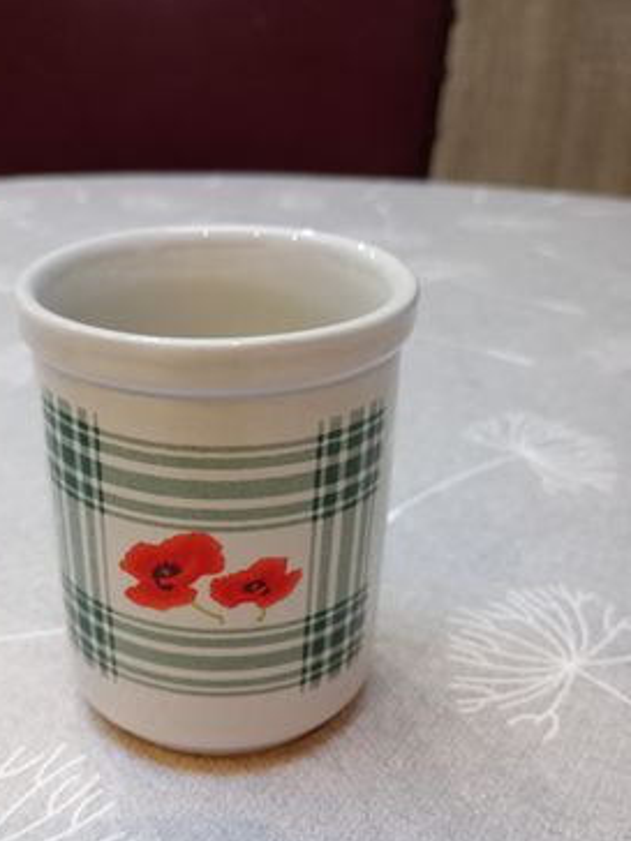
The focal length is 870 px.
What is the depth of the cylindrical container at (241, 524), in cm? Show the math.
Endpoints: (217, 226), (217, 755)
Physical span ~ 12.8 cm
Apparent span = 755 - 226 = 529 px
Distance from the camera = focal length * physical span / apparent span = 870 * 12.8 / 529 = 21.1 cm
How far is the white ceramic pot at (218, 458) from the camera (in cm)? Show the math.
Endpoints: (218, 227), (218, 755)
Physical span ~ 12.8 cm
Apparent span = 755 - 227 = 528 px
Distance from the camera = focal length * physical span / apparent span = 870 * 12.8 / 528 = 21.1 cm
